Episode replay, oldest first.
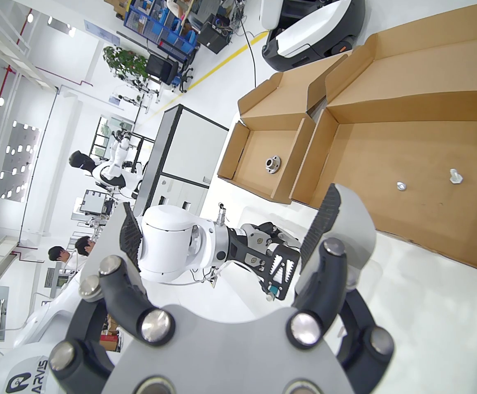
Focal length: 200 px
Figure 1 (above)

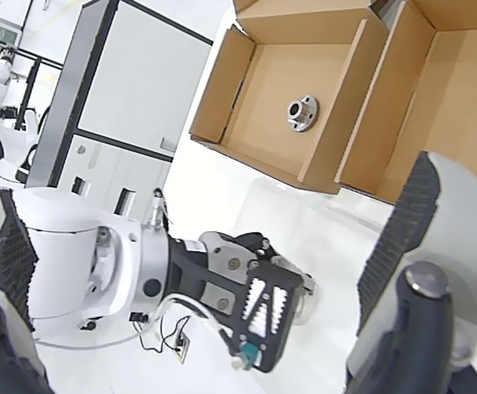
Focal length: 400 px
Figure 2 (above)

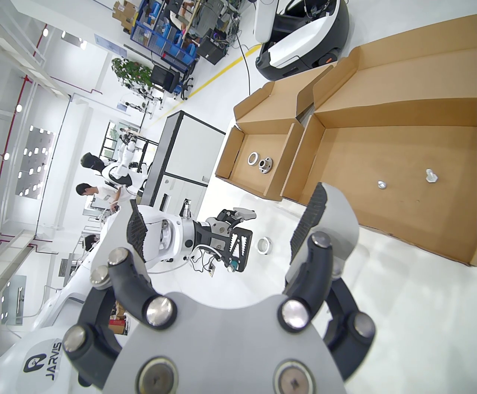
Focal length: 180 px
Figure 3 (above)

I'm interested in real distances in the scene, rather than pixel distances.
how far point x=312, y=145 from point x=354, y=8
173cm
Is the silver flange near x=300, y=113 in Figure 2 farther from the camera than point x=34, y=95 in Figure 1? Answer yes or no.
No
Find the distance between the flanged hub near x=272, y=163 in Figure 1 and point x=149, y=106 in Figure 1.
562cm
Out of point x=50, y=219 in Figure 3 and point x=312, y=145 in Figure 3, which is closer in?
Point x=312, y=145 in Figure 3
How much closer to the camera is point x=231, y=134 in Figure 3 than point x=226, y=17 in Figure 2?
11cm
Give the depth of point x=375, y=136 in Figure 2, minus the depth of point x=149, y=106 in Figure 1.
-462cm
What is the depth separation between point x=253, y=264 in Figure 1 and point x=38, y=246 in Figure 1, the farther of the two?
457cm
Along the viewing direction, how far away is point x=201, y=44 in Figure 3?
301cm
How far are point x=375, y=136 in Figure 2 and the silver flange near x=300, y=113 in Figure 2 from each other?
16cm
